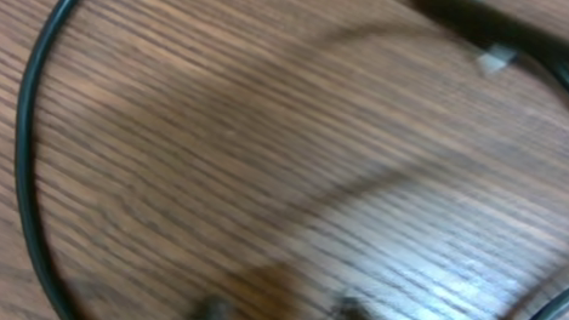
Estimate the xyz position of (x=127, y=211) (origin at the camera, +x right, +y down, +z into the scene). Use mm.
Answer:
(-54, 18, 135)

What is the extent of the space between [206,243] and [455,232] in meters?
0.085

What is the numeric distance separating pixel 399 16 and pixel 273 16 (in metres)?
0.048

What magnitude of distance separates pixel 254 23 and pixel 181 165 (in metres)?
0.060

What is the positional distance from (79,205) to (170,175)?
0.108ft

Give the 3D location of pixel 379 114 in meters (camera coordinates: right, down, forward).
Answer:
(0.034, -0.016, 0.143)

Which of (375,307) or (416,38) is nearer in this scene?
(375,307)

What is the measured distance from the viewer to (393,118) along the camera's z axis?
14.2 cm

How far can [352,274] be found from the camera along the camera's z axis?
13.1cm

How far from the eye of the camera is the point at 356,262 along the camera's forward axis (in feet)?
0.431

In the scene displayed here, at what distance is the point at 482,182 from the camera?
0.137 meters

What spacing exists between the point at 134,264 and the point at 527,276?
133 millimetres

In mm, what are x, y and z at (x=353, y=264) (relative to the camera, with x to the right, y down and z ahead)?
(23, 35, 131)

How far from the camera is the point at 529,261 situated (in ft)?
0.431

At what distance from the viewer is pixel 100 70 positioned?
0.480 ft

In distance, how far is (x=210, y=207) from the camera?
0.135 m

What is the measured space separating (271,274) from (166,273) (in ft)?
0.115

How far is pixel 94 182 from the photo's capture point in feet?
0.450

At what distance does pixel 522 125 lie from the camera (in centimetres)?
14.2
